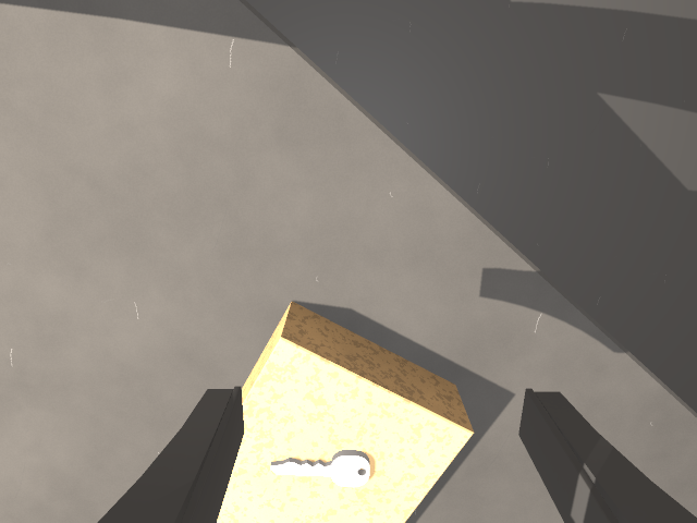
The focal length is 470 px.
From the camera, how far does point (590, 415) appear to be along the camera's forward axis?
0.268 meters

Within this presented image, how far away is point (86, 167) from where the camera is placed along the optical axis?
22.6cm

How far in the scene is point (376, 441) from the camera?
0.731ft

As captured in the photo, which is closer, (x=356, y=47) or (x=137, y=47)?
(x=137, y=47)

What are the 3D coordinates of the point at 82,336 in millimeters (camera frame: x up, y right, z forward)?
(-40, -144, 253)

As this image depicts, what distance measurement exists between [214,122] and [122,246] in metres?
0.080

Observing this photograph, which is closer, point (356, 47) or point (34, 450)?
point (34, 450)

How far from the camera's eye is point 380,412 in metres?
0.218

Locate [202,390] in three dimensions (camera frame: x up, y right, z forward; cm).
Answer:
(-7.3, -8.2, 26.3)

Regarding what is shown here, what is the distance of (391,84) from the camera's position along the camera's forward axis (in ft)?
2.589

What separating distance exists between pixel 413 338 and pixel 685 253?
2.847 ft

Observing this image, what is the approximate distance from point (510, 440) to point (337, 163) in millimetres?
188

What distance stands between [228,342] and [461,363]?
128mm

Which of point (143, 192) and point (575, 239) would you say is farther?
point (575, 239)

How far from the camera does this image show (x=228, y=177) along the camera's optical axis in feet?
0.744

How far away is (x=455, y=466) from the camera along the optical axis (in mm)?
279

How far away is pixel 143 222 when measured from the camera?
0.234m

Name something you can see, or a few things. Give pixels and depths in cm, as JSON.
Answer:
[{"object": "key", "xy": [334, 469], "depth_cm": 22.3}, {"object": "box", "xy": [333, 412], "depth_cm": 21.8}]
